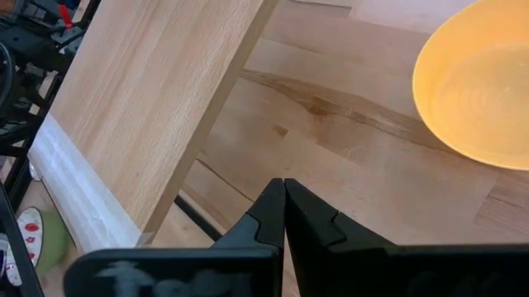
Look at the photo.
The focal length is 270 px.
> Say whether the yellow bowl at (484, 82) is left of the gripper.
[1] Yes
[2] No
2
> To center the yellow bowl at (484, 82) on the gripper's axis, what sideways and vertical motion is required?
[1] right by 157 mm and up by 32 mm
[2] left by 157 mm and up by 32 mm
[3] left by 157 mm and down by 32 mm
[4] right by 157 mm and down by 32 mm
1
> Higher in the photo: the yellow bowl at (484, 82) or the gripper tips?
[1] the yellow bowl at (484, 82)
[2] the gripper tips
1
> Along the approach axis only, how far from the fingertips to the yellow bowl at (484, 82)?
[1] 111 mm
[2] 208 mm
1
